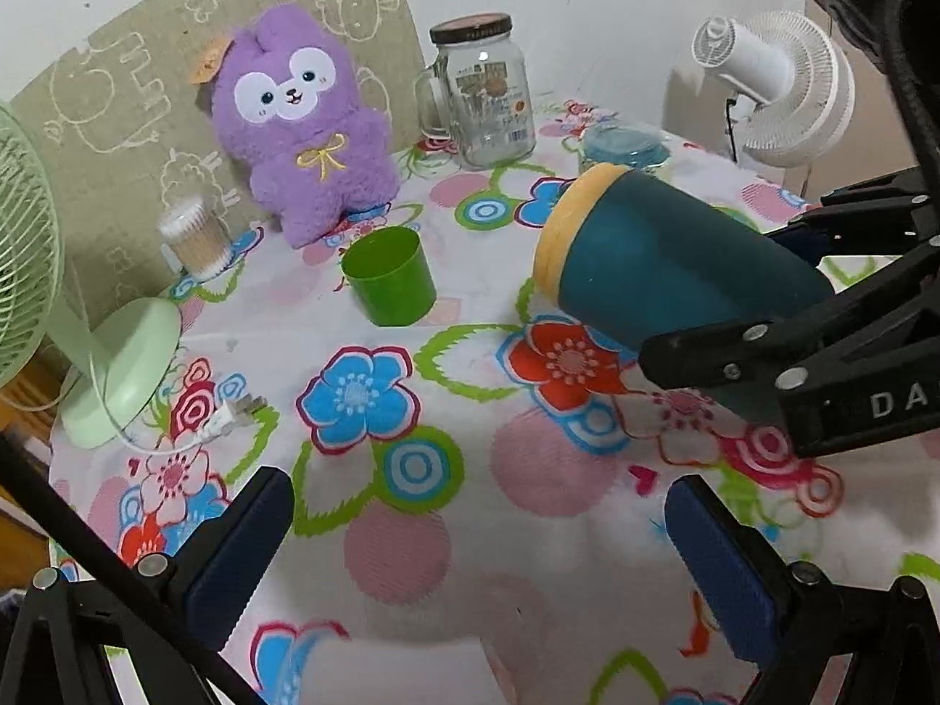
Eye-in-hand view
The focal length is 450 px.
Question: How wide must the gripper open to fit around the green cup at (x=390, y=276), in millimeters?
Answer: Approximately 49 mm.

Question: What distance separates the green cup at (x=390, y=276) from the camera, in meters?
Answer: 0.258 m from the camera.

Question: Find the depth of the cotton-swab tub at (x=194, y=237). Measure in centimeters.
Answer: Its depth is about 35.4 cm.

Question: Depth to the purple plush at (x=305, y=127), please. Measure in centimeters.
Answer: Looks like 32.1 cm.

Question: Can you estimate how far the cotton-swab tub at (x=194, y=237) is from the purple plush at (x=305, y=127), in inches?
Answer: Straight line: 6.0 in.

